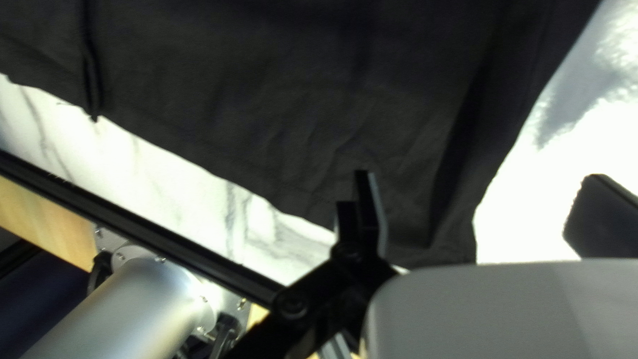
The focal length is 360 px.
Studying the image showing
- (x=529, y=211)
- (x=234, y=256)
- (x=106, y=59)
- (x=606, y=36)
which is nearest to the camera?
(x=606, y=36)

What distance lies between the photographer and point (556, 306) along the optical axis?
7.2 centimetres

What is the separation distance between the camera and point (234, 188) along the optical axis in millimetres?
268

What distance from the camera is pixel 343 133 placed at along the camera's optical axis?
21.0 centimetres

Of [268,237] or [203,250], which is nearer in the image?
[268,237]

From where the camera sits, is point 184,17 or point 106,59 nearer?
point 184,17

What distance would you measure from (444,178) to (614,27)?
0.095 m

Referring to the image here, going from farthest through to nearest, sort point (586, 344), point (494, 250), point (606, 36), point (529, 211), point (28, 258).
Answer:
1. point (28, 258)
2. point (494, 250)
3. point (529, 211)
4. point (606, 36)
5. point (586, 344)

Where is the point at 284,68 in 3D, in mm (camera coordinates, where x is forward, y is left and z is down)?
(201, 20, -67)

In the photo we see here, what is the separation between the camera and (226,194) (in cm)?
27.5

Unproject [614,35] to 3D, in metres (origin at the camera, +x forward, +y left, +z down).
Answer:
(0.148, -0.120, -0.063)

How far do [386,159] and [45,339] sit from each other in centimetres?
28.8

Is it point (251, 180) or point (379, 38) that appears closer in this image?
point (379, 38)

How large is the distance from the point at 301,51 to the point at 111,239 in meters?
0.300

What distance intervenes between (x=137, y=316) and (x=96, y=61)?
0.204m

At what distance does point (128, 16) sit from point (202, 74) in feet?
0.176

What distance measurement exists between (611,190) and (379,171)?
0.109m

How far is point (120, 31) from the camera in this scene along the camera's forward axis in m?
0.225

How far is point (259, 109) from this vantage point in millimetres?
221

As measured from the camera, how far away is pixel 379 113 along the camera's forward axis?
0.196m

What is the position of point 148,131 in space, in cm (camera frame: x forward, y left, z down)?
(26.1, 12.4, -4.1)

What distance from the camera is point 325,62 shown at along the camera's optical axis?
19.1 centimetres

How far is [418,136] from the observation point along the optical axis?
0.639ft
